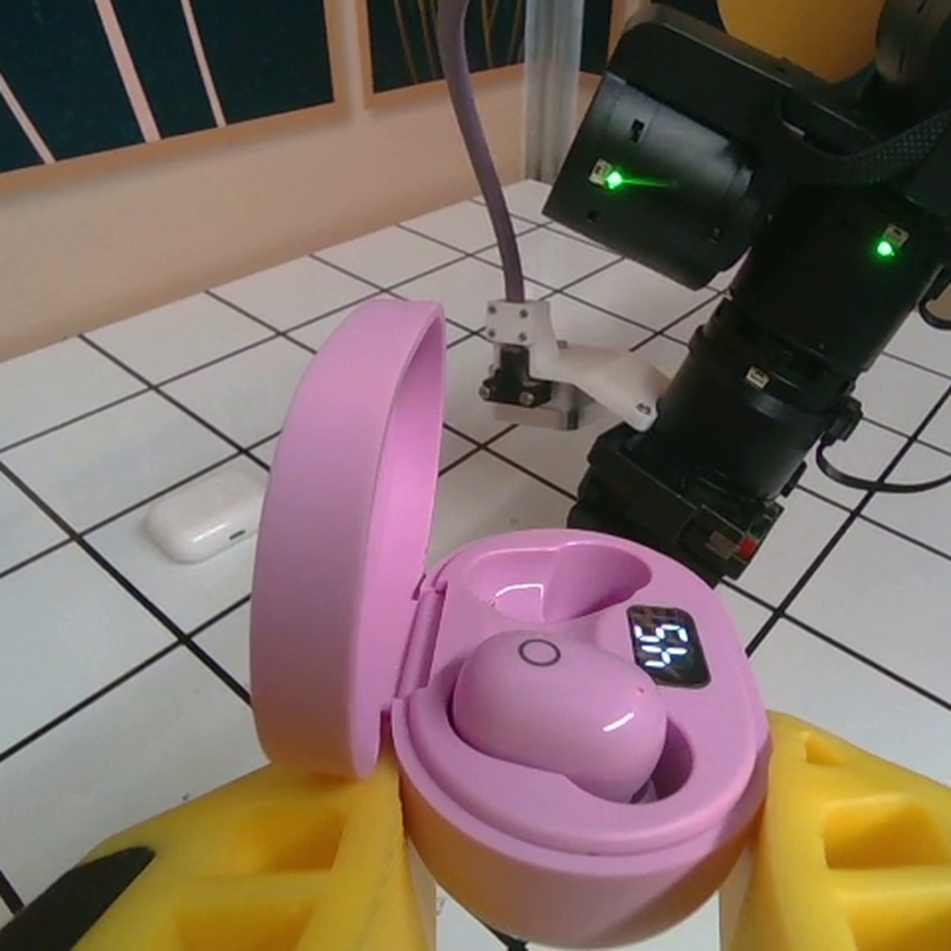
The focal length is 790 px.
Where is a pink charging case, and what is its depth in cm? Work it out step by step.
Location: (365, 638)
Edge pixels: (276, 452), (706, 897)
Apparent size = sqrt((706 - 276)^2 + (897 - 452)^2) = 619 px
Actual size ≈ 5.5 cm
Depth = focal length * actual size / apparent size = 790 * 5.5 / 619 = 7.0 cm
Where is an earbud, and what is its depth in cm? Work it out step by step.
Location: (553, 704)
Edge pixels: (460, 671), (662, 746)
Apparent size = sqrt((662 - 460)^2 + (746 - 671)^2) = 215 px
Actual size ≈ 2.1 cm
Depth = focal length * actual size / apparent size = 790 * 2.1 / 215 = 7.7 cm
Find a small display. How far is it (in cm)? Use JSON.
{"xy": [664, 633], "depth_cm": 9.0}
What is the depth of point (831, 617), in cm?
39.0
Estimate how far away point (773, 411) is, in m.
0.263
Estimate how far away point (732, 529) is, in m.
0.260
